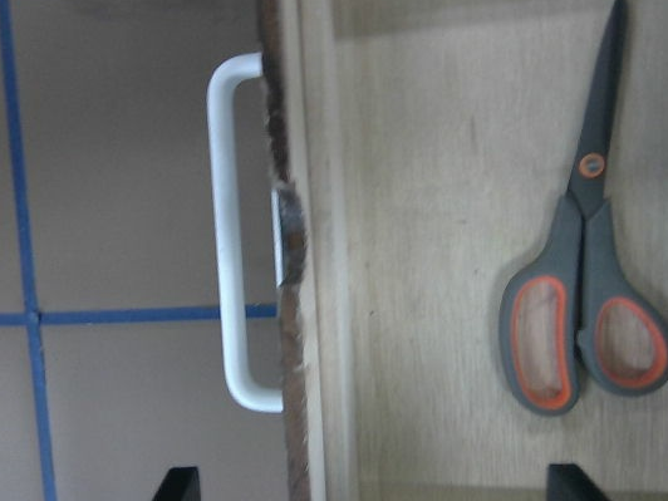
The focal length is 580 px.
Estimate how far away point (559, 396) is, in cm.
28.3
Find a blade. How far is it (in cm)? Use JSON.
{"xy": [588, 175], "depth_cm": 26.7}
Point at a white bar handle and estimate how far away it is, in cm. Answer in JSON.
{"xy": [253, 396], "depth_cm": 27.5}
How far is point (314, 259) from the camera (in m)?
0.25
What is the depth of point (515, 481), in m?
0.29
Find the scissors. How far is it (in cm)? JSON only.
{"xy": [627, 345], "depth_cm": 27.7}
